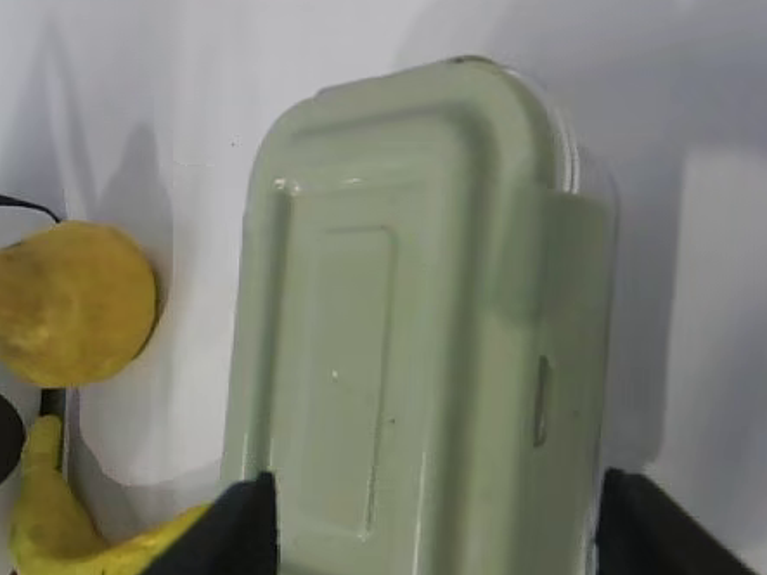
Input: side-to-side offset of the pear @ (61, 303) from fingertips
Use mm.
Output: Looks like 140 millimetres left.
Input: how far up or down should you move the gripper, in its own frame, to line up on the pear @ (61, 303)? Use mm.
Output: Shift 48 millimetres down.
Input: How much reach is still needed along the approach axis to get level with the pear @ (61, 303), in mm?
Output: 215 millimetres more.
